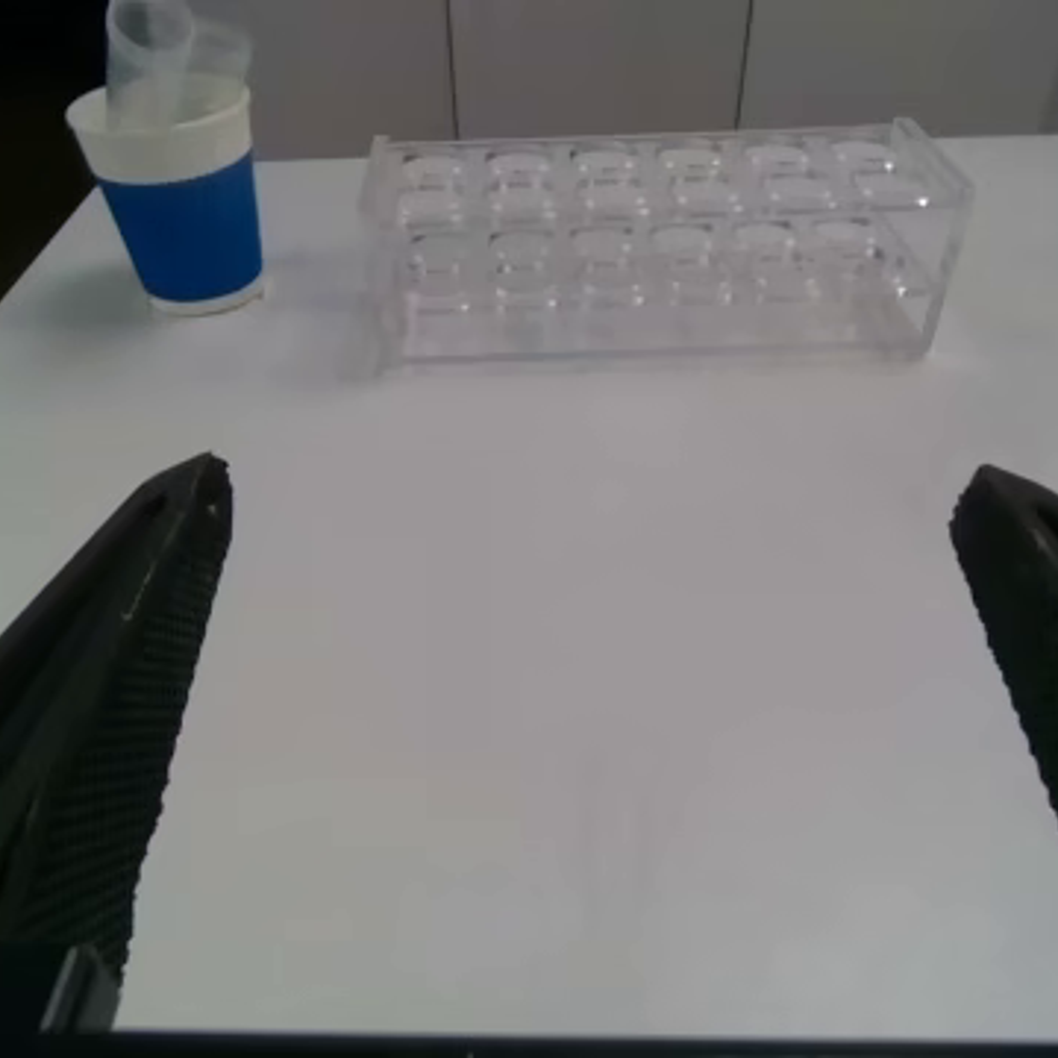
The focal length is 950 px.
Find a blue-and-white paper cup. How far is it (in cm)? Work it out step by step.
Position in the image: (171, 171)
Edge pixels: (111, 204), (255, 193)
Apparent size = sqrt((255 - 111)^2 + (204 - 193)^2) = 144 px
True size ≈ 6.2 cm
Distance from the camera = focal length * true size / apparent size = 950 * 6.2 / 144 = 40.9 cm
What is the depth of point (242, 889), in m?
0.240
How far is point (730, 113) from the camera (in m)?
1.326
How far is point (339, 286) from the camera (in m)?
0.471
